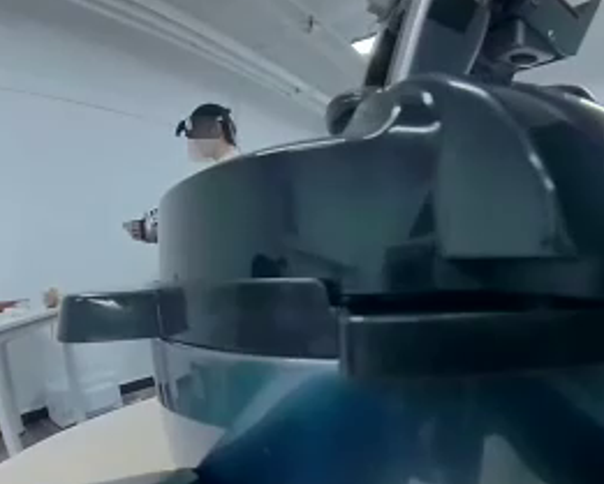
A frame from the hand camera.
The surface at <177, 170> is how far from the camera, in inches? 126 in
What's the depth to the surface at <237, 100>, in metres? 3.71 m
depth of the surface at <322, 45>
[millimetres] 3629 mm
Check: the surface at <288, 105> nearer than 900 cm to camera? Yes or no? Yes
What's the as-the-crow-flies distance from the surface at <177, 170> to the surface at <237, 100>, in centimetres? 101 cm
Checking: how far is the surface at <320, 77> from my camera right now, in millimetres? 4269 mm
